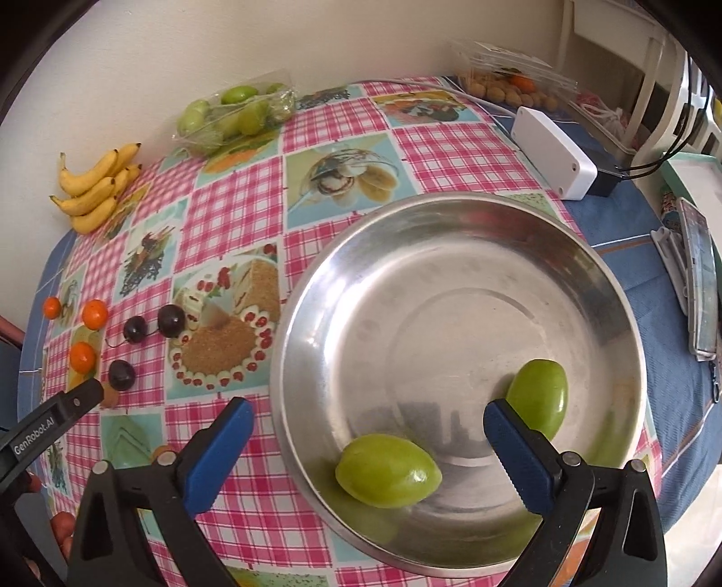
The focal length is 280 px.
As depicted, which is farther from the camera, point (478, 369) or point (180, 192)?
point (180, 192)

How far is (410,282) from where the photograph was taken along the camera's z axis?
18.4cm

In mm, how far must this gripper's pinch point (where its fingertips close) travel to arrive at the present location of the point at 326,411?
40

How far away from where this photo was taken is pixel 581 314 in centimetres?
15.5

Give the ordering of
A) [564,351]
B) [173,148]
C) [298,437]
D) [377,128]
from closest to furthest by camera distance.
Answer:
[298,437], [564,351], [377,128], [173,148]

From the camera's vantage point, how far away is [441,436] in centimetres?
14.7

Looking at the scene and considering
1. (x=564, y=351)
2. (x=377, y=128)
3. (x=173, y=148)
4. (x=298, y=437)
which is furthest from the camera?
(x=173, y=148)

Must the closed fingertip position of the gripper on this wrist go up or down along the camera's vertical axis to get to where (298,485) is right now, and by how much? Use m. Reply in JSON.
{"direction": "down", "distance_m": 0.047}

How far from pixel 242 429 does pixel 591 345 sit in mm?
214

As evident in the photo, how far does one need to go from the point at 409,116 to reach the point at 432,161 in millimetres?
102

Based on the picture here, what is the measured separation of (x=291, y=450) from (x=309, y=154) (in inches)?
10.92

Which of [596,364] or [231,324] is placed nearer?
[596,364]

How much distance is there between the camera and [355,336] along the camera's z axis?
0.574ft

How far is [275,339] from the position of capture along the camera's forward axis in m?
0.147

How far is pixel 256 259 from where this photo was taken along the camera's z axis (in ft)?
0.691

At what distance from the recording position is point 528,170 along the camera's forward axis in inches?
8.69

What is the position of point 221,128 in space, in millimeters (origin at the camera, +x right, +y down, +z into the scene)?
(-192, -251, 267)

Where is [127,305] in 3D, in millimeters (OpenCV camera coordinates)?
(-261, -13, 220)

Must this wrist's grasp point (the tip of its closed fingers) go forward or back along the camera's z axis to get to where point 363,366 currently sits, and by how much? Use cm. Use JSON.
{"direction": "forward", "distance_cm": 3.9}

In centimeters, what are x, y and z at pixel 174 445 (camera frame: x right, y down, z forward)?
(-14.9, 9.9, 16.0)

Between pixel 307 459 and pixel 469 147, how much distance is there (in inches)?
12.07

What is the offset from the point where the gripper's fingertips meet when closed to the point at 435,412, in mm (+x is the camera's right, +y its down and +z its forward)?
(39, 19, 24)

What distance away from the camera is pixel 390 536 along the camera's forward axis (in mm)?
109

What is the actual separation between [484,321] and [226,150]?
0.378 metres

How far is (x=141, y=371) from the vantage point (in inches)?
7.38

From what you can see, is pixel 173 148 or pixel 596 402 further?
pixel 173 148

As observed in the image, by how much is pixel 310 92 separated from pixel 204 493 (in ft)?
1.668
